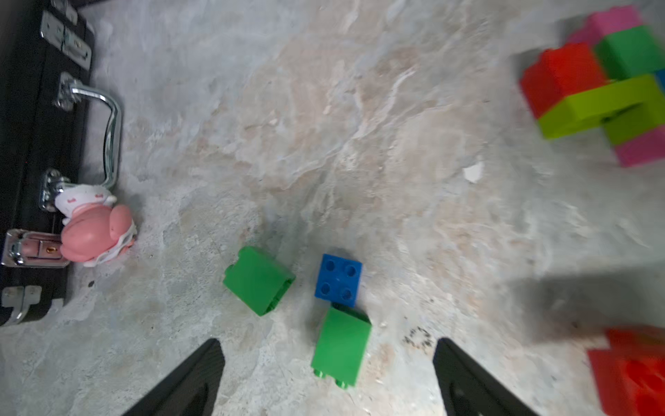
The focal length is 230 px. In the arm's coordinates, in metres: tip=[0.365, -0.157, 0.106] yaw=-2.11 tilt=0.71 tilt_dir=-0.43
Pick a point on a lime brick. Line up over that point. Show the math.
Lime brick: at (580, 113)
Spot straight below the gripper: (338, 313)
Offset right in the picture ≈ 0.186 m
Offset up in the picture ≈ 0.135 m
Picture right, in the arm's axes = (cos(yaw), sin(yaw)) = (cos(-2.11), sin(-2.11)) = (-0.513, -0.858)
Picture up, in the arm's axes = (-sin(yaw), cos(yaw)) = (0.858, -0.513)
Move = offset right × picture right + offset up × picture up = 0.186 × (-0.513, -0.858) + 0.135 × (0.858, -0.513) = (0.020, -0.229) m
New position = tip + move = (0.365, -0.157) + (0.020, -0.229) = (0.385, -0.386) m
Length of the move = √(0.020² + (-0.229)²) = 0.230 m
Lined up already (within 0.02 m)? 0.230 ≥ 0.02, so no
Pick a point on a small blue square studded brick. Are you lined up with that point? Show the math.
Small blue square studded brick: at (338, 282)
Spot straight below the gripper: (338, 313)
Offset right in the picture ≈ -0.001 m
Offset up in the picture ≈ 0.019 m
Picture right, in the arm's axes = (cos(yaw), sin(yaw)) = (cos(-2.11), sin(-2.11)) = (-0.513, -0.858)
Picture up, in the arm's axes = (-sin(yaw), cos(yaw)) = (0.858, -0.513)
Move = offset right × picture right + offset up × picture up = -0.001 × (-0.513, -0.858) + 0.019 × (0.858, -0.513) = (0.017, -0.009) m
New position = tip + move = (0.365, -0.157) + (0.017, -0.009) = (0.382, -0.166) m
Length of the move = √(0.017² + (-0.009)²) = 0.019 m
Lined up (within 0.02 m)? 0.019 < 0.02, so yes
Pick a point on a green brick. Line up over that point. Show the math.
Green brick: at (257, 279)
Spot straight below the gripper: (338, 313)
Offset right in the picture ≈ -0.059 m
Offset up in the picture ≈ 0.022 m
Picture right, in the arm's axes = (cos(yaw), sin(yaw)) = (cos(-2.11), sin(-2.11)) = (-0.513, -0.858)
Picture up, in the arm's axes = (-sin(yaw), cos(yaw)) = (0.858, -0.513)
Move = offset right × picture right + offset up × picture up = -0.059 × (-0.513, -0.858) + 0.022 × (0.858, -0.513) = (0.049, 0.039) m
New position = tip + move = (0.365, -0.157) + (0.049, 0.039) = (0.414, -0.118) m
Length of the move = √(0.049² + 0.039²) = 0.063 m
Lined up already (within 0.02 m)? 0.063 ≥ 0.02, so no
